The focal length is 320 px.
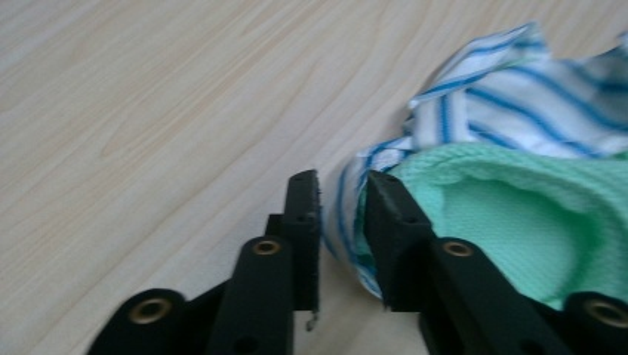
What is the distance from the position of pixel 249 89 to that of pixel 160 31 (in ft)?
0.242

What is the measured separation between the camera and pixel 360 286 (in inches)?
4.97

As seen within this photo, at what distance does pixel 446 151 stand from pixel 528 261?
4.5 cm

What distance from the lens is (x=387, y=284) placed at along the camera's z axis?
0.256 ft

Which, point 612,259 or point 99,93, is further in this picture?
point 99,93

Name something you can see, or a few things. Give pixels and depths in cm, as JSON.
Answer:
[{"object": "striped cloth", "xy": [504, 96], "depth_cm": 14.2}]

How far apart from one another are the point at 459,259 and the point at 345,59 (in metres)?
0.135

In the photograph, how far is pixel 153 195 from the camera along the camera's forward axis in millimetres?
147

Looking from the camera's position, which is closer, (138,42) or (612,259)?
(612,259)

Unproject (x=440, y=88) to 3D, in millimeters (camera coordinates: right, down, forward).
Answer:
(55, -39, 140)

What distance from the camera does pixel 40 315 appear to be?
0.424 feet

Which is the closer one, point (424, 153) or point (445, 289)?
point (445, 289)

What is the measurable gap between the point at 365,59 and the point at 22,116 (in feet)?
0.610

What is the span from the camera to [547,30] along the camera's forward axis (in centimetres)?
17.6

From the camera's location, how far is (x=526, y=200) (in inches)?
4.37

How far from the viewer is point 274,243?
74mm

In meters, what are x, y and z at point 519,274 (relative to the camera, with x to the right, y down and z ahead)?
(0.066, 0.031, 0.102)

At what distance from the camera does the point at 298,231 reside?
77 mm
